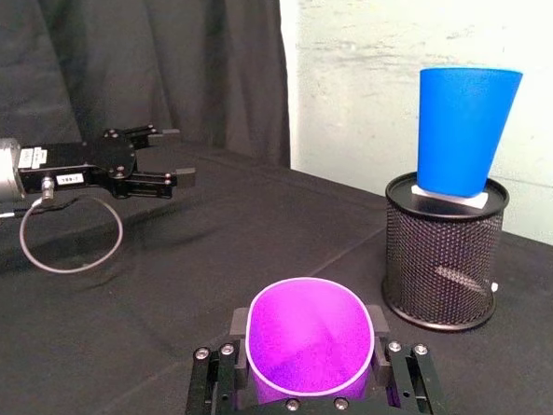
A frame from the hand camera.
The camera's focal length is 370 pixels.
Prompt: What distance is there between the spot at [241, 343] and the spot at [514, 117]? [millimeters]
Response: 661

Prompt: Where in the image can you see a purple cup?
Response: [308, 339]

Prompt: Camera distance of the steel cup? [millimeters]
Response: not visible

